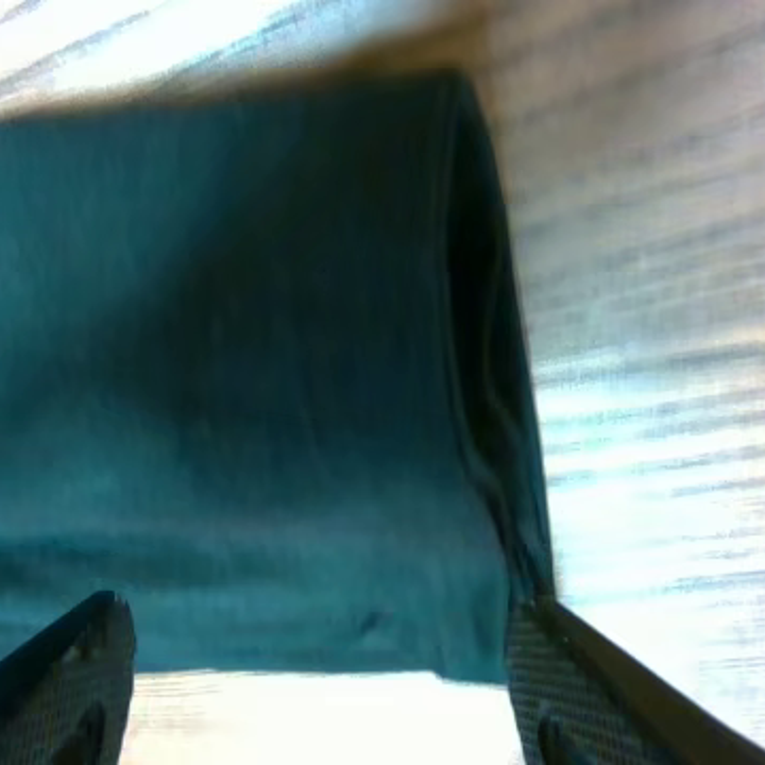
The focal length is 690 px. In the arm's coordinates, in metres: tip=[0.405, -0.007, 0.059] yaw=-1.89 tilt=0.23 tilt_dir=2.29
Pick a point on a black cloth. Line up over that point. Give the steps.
Black cloth: pixel (77, 353)
Spot straight below the gripper: (355, 376)
Gap right in the image ≈ -0.062 m
Gap up in the image ≈ -0.001 m
Image right, in the arm's axes = (cos(yaw), sin(yaw)) = (cos(-1.89), sin(-1.89)) = (-0.314, -0.949)
Image up, in the arm's axes = (-sin(yaw), cos(yaw)) = (0.949, -0.314)
Move = gap right × image right + gap up × image up = -0.062 × (-0.314, -0.949) + (-0.001) × (0.949, -0.314) = (0.019, 0.059) m
New position = tip + move = (0.405, -0.007) + (0.019, 0.059) = (0.424, 0.052) m
Length of the move = √(0.019² + 0.059²) = 0.062 m
Lined up already (within 0.02 m)? 0.062 ≥ 0.02, so no
